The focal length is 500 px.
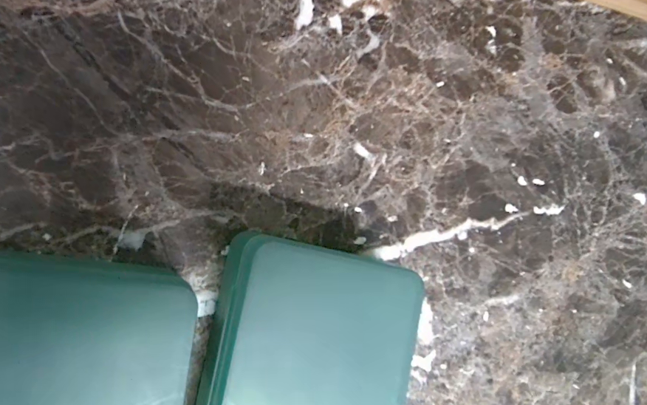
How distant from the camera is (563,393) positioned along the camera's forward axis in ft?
0.829

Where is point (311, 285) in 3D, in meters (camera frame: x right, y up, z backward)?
(-0.006, -0.025, -0.168)

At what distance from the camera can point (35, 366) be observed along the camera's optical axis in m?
0.133

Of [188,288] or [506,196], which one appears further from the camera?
[506,196]

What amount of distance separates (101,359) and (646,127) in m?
0.270

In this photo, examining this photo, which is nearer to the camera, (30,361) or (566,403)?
(30,361)

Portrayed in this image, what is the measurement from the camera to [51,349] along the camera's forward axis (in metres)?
0.135

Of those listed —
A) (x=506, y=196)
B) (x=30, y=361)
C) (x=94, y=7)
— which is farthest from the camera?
(x=506, y=196)

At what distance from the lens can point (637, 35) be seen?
265 millimetres

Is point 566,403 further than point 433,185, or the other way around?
point 566,403

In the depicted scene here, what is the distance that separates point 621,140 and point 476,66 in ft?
0.297

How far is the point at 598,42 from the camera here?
254 mm

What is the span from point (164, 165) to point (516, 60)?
16.3 centimetres

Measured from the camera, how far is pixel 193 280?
17.8 cm

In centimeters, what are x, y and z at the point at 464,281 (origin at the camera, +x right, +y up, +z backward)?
(5.8, -3.0, -22.6)

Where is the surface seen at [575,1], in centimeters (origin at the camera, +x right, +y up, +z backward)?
(11.6, 9.0, -24.6)

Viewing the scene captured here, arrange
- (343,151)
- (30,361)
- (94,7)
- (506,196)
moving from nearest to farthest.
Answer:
(30,361), (94,7), (343,151), (506,196)

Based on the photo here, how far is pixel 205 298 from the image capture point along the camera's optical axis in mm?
180

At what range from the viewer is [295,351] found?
0.167 m

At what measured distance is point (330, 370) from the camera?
17.3cm

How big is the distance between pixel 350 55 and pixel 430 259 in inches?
3.37

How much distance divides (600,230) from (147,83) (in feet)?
0.717

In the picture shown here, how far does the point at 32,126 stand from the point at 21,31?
0.097 feet
